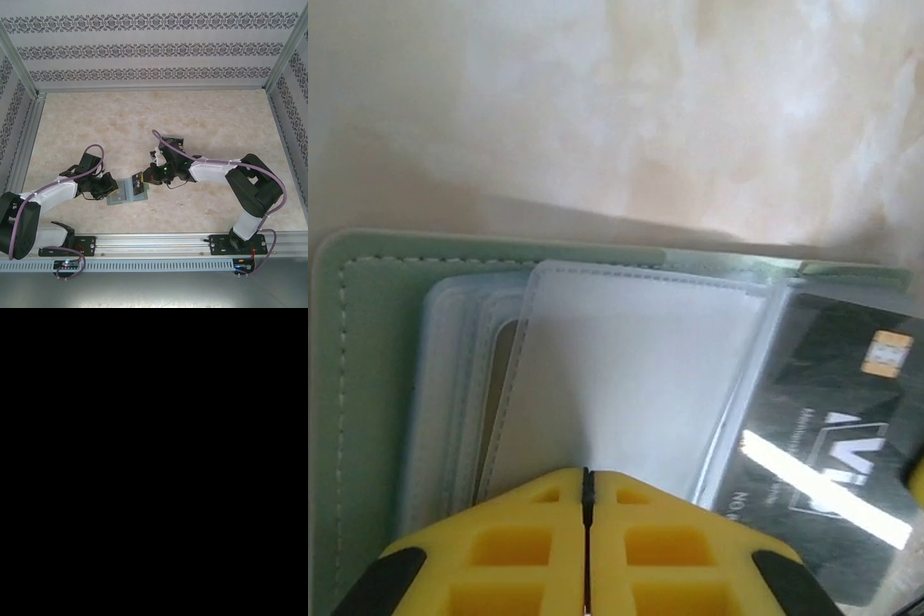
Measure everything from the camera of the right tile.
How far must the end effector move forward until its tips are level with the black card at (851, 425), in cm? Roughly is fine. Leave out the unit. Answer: 3
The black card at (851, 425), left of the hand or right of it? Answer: right
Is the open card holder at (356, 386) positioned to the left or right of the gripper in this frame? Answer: left
